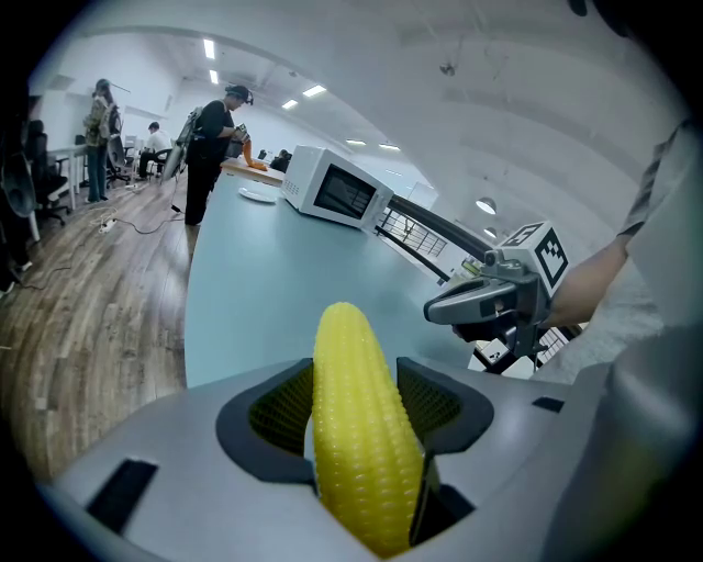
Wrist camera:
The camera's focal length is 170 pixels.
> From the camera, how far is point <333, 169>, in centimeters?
roughly 52.7 centimeters
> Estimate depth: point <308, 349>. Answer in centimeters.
roughly 18.5 centimeters
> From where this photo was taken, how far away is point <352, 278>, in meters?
roughly 0.375 meters
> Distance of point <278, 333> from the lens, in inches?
roughly 7.2 inches
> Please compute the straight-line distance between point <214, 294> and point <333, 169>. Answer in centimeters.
roughly 55.4 centimeters
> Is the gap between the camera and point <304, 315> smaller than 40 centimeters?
yes
